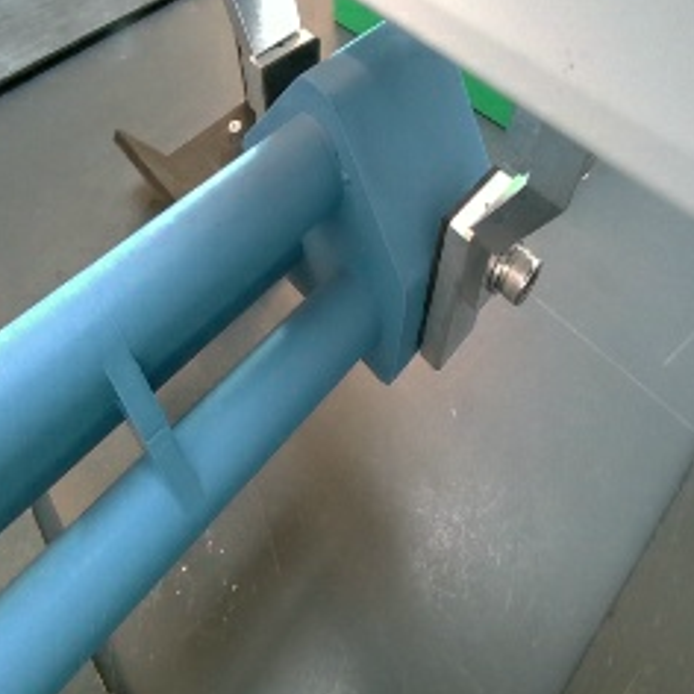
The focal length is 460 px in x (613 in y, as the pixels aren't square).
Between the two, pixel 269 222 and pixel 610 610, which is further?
pixel 610 610

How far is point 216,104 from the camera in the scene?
0.36 m

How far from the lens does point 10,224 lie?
0.30 m

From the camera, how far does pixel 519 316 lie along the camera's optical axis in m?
0.26

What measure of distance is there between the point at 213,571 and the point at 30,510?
0.09 m

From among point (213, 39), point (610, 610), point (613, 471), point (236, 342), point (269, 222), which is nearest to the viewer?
point (269, 222)

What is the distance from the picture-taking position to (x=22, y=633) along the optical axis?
0.276 feet

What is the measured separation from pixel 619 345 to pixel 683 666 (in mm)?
127

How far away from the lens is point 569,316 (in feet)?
0.85

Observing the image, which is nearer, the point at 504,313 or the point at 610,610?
the point at 610,610

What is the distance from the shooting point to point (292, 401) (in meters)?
0.11

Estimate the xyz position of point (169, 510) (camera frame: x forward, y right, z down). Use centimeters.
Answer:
(9.6, -3.8, 2.6)

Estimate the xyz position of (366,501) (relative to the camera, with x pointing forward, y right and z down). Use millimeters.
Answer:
(214, 9, 54)

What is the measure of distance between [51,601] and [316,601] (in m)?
0.12

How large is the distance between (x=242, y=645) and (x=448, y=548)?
0.09 meters

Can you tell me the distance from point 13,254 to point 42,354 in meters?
0.27

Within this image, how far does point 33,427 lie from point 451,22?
3.51 inches

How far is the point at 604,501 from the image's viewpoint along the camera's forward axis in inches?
8.33

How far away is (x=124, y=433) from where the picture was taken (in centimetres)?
23.2

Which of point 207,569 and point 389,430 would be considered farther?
point 389,430

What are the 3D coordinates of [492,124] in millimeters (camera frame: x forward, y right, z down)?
(337, 106, -121)

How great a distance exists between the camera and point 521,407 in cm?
23.4

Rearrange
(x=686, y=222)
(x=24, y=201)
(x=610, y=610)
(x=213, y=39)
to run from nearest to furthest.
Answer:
1. (x=610, y=610)
2. (x=686, y=222)
3. (x=24, y=201)
4. (x=213, y=39)
